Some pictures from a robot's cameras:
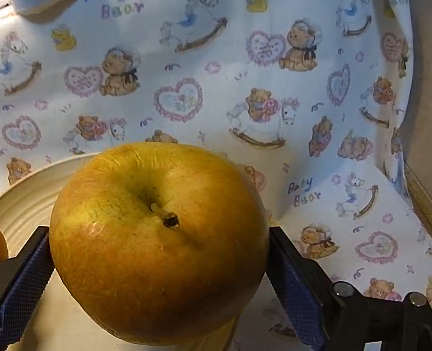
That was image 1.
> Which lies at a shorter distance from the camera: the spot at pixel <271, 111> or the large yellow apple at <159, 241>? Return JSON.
{"estimate": "large yellow apple at <159, 241>"}
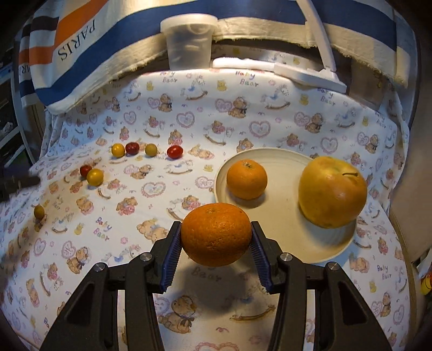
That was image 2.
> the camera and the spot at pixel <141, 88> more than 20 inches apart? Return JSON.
{"estimate": false}
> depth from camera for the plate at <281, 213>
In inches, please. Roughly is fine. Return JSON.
{"estimate_in": 7}
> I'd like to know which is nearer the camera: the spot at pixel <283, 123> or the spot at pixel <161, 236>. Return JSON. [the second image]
{"estimate": "spot at pixel <161, 236>"}
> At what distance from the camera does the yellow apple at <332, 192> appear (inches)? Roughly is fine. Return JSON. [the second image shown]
{"estimate_in": 5}
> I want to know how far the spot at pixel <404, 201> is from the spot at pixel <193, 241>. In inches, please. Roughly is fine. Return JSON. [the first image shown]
{"estimate_in": 9}
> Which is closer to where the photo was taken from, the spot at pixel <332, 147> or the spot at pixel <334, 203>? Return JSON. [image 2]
{"estimate": "spot at pixel <334, 203>"}
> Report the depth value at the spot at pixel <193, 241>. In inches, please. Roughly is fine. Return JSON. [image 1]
{"estimate_in": 3}
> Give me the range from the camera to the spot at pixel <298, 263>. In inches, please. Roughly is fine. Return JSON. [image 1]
{"estimate_in": 4}
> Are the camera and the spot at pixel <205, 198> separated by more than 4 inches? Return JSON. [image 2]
{"estimate": true}
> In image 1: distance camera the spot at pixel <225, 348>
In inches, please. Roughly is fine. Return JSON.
{"estimate_in": 5}
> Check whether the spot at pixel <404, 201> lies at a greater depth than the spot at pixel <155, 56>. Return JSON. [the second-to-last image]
{"estimate": true}
